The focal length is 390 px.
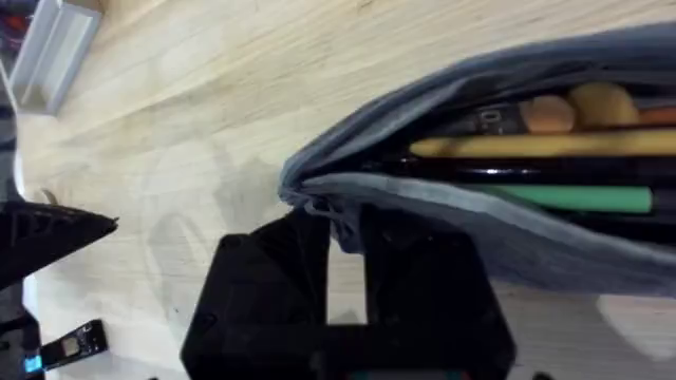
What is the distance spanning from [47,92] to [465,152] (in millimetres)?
555

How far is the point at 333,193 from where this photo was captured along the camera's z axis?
18.1 centimetres

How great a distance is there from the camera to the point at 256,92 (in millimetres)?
315

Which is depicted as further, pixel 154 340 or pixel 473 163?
pixel 154 340

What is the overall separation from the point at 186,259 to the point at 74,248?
0.199 meters

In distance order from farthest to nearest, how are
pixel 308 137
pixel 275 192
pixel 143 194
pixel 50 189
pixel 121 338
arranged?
pixel 50 189
pixel 121 338
pixel 143 194
pixel 275 192
pixel 308 137

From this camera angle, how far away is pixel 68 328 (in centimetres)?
53.7

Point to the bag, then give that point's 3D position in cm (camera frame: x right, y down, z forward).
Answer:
[507,158], at (8.1, -1.3, 18.9)

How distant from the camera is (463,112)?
19.2 centimetres

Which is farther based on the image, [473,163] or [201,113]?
[201,113]

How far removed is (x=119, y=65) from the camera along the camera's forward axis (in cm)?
42.8

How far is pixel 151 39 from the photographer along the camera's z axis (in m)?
0.392

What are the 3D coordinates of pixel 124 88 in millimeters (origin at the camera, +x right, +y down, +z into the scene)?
(-241, -107, 425)

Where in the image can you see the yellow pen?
(528, 147)

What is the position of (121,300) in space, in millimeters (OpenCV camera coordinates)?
(-258, 136, 452)

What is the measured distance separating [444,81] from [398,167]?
0.047 metres

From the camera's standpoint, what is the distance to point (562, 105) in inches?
7.22

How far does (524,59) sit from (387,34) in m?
0.106

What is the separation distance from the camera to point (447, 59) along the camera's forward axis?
228 mm
